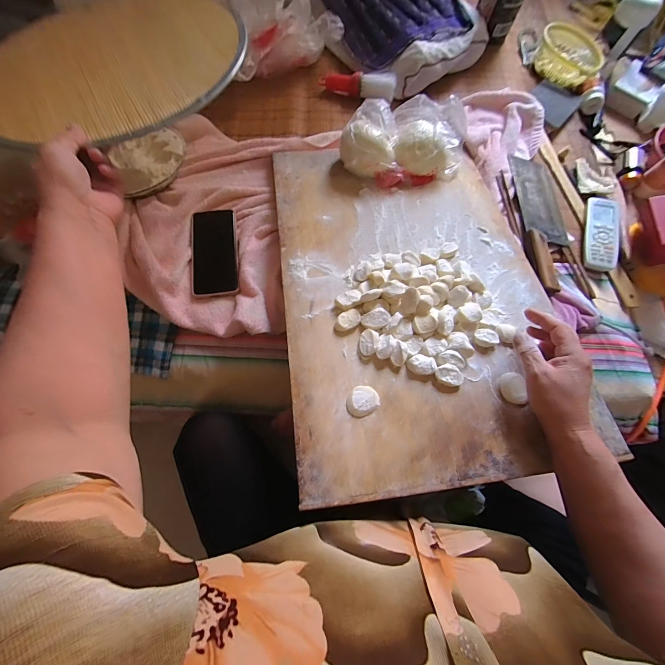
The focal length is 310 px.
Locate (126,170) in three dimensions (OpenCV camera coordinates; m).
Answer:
(-0.345, -0.271, 0.515)

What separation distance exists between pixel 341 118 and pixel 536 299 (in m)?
0.540

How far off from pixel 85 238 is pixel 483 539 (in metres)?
0.468

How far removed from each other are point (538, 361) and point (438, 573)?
239 millimetres

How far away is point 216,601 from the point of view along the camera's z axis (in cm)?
17.9

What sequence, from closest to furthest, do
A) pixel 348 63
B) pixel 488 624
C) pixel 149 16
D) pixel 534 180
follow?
pixel 488 624
pixel 149 16
pixel 534 180
pixel 348 63

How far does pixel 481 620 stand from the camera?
0.214 metres

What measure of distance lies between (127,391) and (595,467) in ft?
1.475

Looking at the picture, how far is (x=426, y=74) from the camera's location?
0.668 m

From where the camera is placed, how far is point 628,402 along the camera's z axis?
50.8 cm

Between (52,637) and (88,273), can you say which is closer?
(52,637)

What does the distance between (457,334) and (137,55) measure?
547mm

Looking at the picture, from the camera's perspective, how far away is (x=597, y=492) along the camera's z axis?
0.303 meters

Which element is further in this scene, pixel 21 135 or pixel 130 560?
pixel 21 135

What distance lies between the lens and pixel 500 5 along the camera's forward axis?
0.716m

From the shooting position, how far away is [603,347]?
519 mm

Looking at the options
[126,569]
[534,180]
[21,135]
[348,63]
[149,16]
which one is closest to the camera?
[126,569]

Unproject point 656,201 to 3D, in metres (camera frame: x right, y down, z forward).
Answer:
(0.561, -0.228, 0.534)

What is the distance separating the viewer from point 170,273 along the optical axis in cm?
48.7

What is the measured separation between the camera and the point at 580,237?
1.919ft

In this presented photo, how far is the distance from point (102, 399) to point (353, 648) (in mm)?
242

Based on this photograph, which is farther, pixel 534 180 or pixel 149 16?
pixel 534 180

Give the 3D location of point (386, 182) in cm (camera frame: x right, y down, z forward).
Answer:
(9.5, -26.5, 54.5)
